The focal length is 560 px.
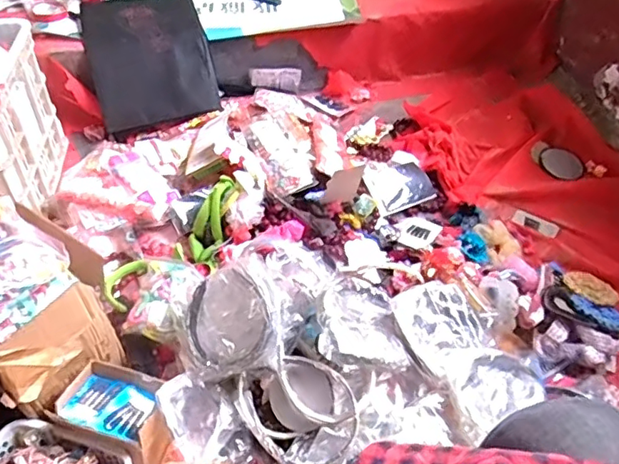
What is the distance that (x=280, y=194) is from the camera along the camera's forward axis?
43.13 inches

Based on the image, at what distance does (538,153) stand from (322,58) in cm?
58.7

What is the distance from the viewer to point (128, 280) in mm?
1017

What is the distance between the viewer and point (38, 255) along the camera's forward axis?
0.690 metres

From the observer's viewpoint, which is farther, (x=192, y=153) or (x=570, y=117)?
(x=570, y=117)

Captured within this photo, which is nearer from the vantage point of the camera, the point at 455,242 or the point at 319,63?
the point at 455,242

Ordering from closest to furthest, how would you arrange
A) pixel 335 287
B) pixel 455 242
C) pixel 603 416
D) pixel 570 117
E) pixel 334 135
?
pixel 603 416, pixel 335 287, pixel 455 242, pixel 334 135, pixel 570 117

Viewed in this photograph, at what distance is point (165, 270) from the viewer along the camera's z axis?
3.044 ft

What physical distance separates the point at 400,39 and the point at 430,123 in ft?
0.991

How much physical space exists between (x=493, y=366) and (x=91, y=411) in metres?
0.559

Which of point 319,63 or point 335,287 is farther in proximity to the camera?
point 319,63

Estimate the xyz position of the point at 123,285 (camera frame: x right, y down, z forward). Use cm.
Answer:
(-33.9, 9.6, 101.0)

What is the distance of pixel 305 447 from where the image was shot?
78.0cm

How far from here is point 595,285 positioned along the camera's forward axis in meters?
1.038

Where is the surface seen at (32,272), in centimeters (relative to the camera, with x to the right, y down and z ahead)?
(-34.0, 4.8, 67.8)

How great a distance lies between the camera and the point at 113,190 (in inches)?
41.15

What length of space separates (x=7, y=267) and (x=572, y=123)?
1.308 meters

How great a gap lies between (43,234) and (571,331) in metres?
0.809

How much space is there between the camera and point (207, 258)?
1026 millimetres

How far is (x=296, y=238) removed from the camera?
38.39 inches

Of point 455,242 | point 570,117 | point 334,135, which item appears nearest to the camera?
point 455,242

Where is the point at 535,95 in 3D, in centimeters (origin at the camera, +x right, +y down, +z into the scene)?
(61.3, -37.5, 150.5)

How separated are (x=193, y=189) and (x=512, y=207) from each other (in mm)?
677
